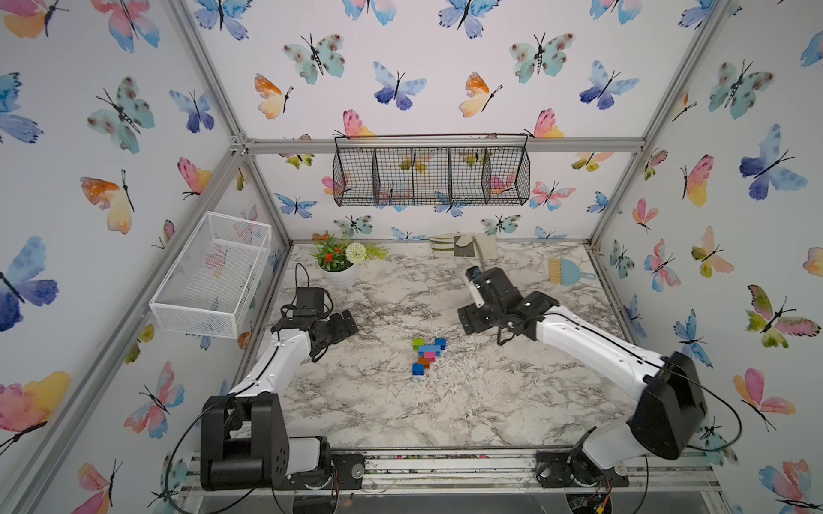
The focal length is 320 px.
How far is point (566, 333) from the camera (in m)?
0.533
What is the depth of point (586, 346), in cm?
50.5
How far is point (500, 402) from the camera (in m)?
0.859
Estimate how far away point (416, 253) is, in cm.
120.4
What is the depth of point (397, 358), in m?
0.938
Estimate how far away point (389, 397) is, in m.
0.869
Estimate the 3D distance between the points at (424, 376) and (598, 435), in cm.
44.2
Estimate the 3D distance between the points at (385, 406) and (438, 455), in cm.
17.9
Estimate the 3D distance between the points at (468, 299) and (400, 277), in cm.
24.5
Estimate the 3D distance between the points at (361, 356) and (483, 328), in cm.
39.0
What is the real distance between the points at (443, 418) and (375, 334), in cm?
31.3
